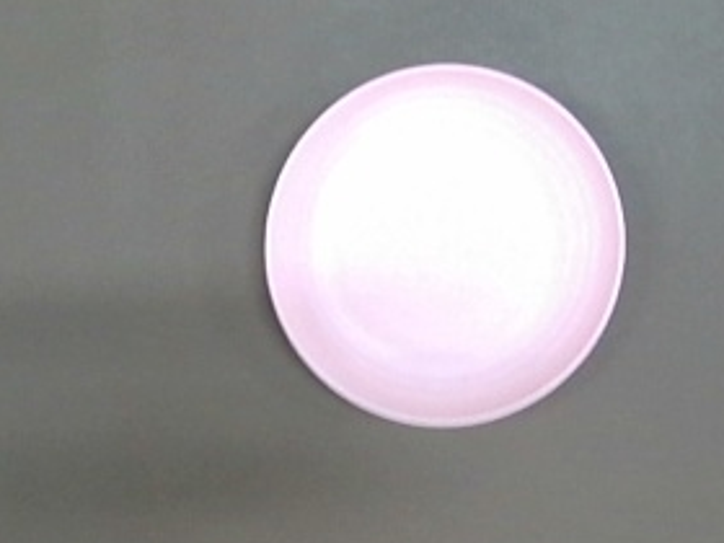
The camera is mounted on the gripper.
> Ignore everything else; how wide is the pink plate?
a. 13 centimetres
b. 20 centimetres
b. 20 centimetres
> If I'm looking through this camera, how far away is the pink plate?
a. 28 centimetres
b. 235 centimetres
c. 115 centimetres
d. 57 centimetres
d. 57 centimetres
